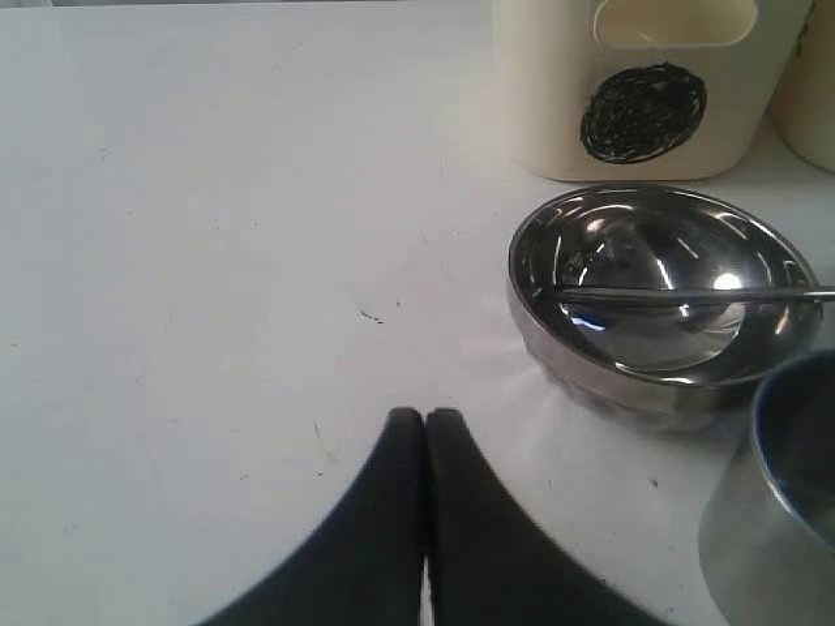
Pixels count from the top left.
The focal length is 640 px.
[request] State the gripper-frame displacement from the fingertips to the circle bin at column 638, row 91.
[A] 11.7 centimeters right, then 4.7 centimeters down, then 25.8 centimeters forward
[B] 11.7 centimeters right, then 4.7 centimeters up, then 25.8 centimeters forward
[C] 11.7 centimeters left, then 4.7 centimeters up, then 25.8 centimeters forward
[D] 11.7 centimeters left, then 4.7 centimeters down, then 25.8 centimeters forward
[reply] B
[request] Is the gripper currently to the right of the steel bowl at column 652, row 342, so that it must move left?
[A] No
[B] Yes
[reply] A
[request] Left of the end effector or right of it, where's the spoon?
[A] right
[B] left
[reply] A
[request] Compute the distance along the gripper's forward axis from the finger tips to the steel bowl.
[A] 29.5 centimeters
[B] 13.9 centimeters
[C] 6.6 centimeters
[D] 3.1 centimeters
[reply] B
[request] Along the approach direction, how far is the spoon past the fingertips?
[A] 22.2 centimeters
[B] 35.8 centimeters
[C] 13.8 centimeters
[D] 57.6 centimeters
[reply] C
